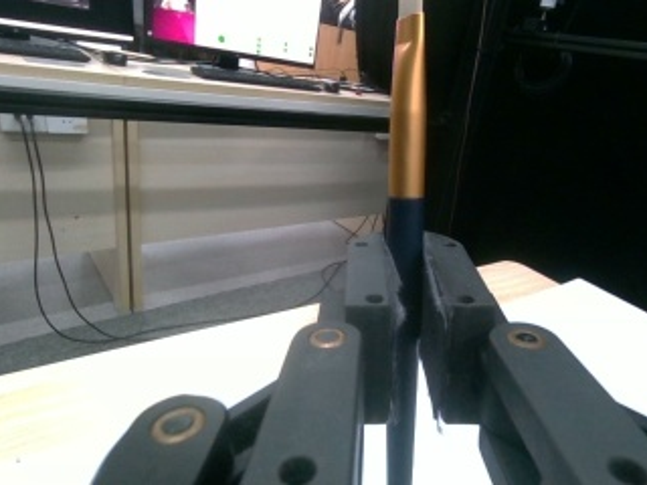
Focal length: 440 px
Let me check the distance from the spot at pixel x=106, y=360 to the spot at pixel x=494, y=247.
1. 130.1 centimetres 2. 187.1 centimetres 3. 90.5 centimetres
1.

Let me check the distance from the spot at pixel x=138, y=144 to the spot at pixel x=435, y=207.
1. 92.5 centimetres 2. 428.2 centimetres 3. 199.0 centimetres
1.

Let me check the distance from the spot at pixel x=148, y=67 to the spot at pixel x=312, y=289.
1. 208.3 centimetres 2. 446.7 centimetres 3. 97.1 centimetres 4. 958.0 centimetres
3.

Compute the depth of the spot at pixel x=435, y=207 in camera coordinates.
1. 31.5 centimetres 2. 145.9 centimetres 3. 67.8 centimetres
2.

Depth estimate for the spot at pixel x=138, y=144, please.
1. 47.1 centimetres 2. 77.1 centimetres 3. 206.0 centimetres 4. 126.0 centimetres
4.

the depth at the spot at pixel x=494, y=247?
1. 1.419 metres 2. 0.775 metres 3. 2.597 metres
1.

